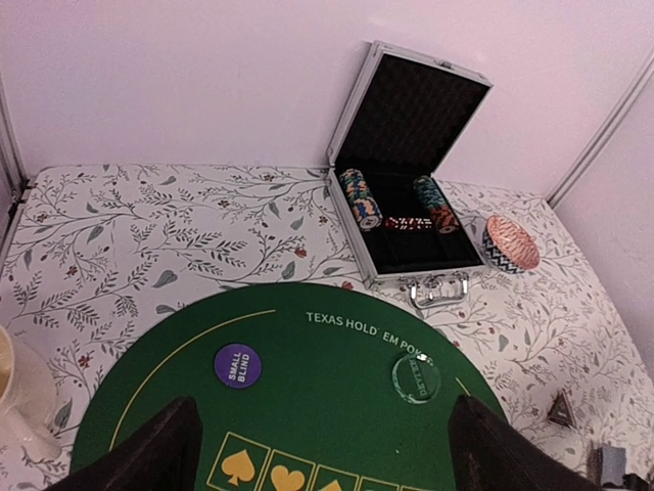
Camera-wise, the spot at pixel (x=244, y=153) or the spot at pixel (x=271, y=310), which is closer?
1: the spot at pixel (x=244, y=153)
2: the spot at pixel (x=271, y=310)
2
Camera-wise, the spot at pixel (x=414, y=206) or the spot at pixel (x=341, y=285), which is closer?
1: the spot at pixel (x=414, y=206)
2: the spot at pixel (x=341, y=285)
2
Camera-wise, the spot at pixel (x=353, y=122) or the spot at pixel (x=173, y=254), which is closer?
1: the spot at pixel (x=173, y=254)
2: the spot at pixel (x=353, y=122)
1
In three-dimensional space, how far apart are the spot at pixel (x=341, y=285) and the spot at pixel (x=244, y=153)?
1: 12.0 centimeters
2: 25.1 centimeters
2
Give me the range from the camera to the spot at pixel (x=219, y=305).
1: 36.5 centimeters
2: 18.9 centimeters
1
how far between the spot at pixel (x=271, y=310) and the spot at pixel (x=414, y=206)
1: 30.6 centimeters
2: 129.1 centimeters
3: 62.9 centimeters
1
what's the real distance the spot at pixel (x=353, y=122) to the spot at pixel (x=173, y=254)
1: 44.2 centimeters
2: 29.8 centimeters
2
